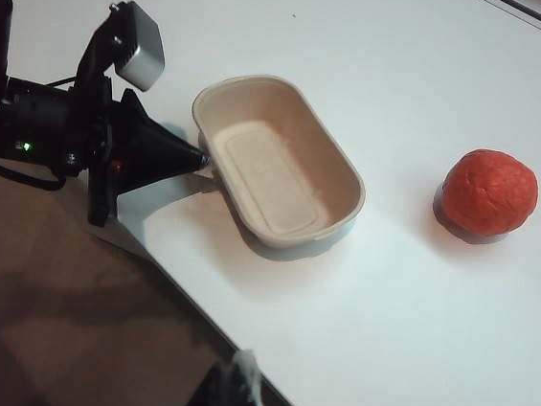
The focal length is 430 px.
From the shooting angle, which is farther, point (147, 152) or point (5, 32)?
point (147, 152)

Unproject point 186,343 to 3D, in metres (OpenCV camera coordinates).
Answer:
(-0.210, 0.349, 1.088)

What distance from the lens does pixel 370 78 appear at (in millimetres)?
514

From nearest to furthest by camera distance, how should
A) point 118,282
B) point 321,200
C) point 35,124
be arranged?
point 35,124
point 321,200
point 118,282

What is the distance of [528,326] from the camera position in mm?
367

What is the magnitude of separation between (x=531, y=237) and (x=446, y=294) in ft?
0.353

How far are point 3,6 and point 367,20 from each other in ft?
1.443

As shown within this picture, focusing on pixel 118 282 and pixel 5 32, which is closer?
pixel 5 32

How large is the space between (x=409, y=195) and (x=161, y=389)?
0.849 metres

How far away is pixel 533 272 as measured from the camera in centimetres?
39.2

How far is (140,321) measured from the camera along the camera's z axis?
3.655ft

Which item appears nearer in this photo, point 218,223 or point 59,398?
point 218,223

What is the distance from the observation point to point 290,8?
0.578 metres

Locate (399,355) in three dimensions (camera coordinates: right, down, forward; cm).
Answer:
(10.4, 12.3, 35.2)

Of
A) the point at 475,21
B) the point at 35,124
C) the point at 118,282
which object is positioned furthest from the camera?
the point at 118,282

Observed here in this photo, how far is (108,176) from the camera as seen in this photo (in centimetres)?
32.1

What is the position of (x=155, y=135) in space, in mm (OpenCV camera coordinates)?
(-92, -54, 350)

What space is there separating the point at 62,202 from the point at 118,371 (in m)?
0.446

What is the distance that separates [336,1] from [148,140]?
0.377 meters

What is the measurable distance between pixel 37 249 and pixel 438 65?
112.4 cm

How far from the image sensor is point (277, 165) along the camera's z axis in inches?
17.53

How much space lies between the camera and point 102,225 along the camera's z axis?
29.7 centimetres

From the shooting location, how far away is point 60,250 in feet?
3.965
